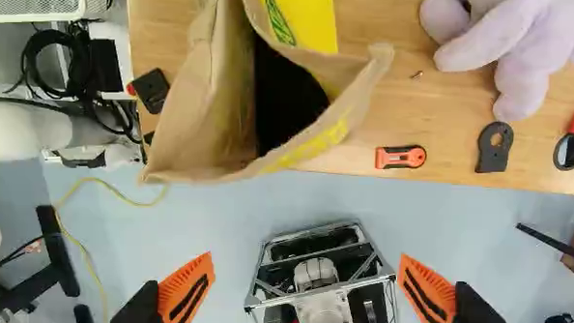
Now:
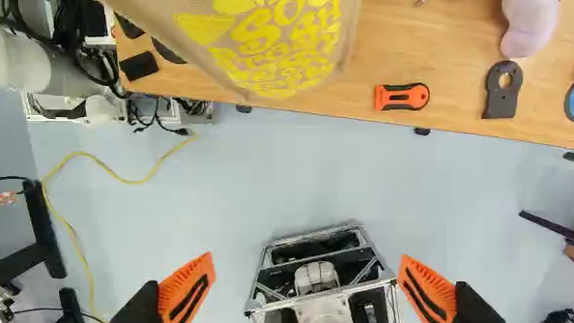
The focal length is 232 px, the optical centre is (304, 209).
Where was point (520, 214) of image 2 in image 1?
[516, 226]
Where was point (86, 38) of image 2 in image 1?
[102, 93]
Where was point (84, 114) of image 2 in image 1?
[104, 164]
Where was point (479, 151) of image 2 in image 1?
hidden
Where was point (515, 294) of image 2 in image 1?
[513, 301]
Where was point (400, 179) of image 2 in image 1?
[400, 196]
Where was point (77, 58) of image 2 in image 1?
[94, 111]
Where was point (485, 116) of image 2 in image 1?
[478, 171]
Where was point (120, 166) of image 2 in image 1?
[130, 191]
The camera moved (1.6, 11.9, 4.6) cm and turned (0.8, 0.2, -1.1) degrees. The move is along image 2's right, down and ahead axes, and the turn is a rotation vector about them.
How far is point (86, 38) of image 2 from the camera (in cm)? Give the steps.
In image 1: (102, 93)
Lens distortion: too large to triangulate
Depth ≈ 54.8 cm
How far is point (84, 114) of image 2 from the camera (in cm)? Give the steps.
In image 1: (104, 164)
Lens distortion: small
With the camera's turn undone = (104, 164) rotated by (-0.8, -0.2, 1.1) degrees = (104, 163)
Disparity in y = 163 - 114 = 49 px
Pixels from centre = 163 - 209 = -46 px
Depth = (focal length × move down - pixels from centre × move ahead) / disparity = (232 × 11.9 - (-46) × 4.6) / 49 = (2760.8 - (-211.6)) / 49 = 2972.4 / 49 = 60.7 cm
